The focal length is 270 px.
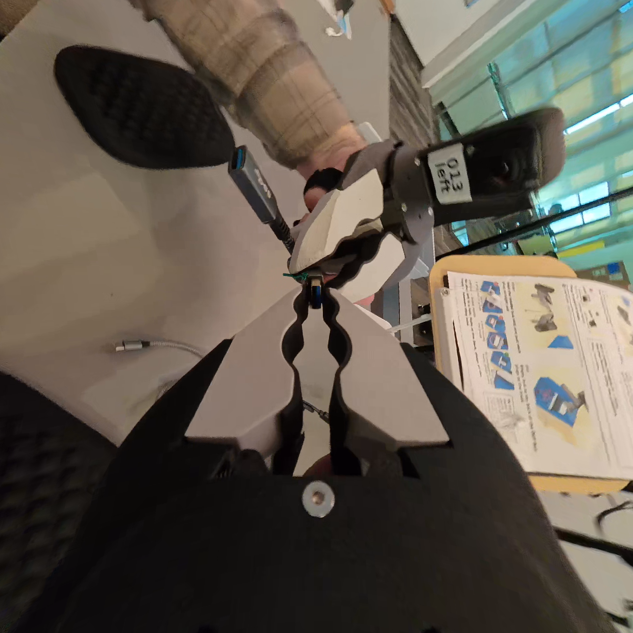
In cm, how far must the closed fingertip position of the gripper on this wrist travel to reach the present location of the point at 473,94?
581.6

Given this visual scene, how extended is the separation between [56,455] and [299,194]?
474 mm

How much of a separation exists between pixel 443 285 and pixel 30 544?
1.698 feet

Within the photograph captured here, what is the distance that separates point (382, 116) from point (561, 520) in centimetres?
401.0

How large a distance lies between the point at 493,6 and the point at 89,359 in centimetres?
589.8

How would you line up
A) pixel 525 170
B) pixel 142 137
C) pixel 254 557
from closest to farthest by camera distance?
pixel 254 557 → pixel 525 170 → pixel 142 137

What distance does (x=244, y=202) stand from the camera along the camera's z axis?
40.1cm

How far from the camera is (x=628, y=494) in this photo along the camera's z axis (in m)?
2.289

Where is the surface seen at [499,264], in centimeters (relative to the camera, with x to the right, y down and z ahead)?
(30.1, -8.6, 43.8)

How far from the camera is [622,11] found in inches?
136.96

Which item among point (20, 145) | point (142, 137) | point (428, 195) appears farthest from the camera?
point (142, 137)

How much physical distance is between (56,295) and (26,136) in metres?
0.150

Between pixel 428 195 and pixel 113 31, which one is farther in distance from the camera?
pixel 113 31

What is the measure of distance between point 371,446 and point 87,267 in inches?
12.21

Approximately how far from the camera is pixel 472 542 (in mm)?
44

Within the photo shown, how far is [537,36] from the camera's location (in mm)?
3751

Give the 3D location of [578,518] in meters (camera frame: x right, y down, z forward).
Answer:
(2.593, 1.993, 2.626)

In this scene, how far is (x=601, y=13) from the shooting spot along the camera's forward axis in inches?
138.33

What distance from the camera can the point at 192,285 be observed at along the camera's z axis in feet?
1.054

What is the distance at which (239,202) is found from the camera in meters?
0.394

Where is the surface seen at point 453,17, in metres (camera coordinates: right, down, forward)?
(1.885, -4.122, 3.663)

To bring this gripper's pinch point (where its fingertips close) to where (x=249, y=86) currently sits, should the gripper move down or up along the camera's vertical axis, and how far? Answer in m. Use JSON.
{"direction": "up", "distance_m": 0.188}

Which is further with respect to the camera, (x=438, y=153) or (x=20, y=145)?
(x=20, y=145)

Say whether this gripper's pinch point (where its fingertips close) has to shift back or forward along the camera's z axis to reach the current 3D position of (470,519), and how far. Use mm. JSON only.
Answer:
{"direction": "back", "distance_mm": 105}

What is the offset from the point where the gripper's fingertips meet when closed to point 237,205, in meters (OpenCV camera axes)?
(-0.117, -0.148, 0.239)

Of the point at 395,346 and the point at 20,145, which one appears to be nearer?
the point at 395,346

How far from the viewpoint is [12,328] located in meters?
0.213
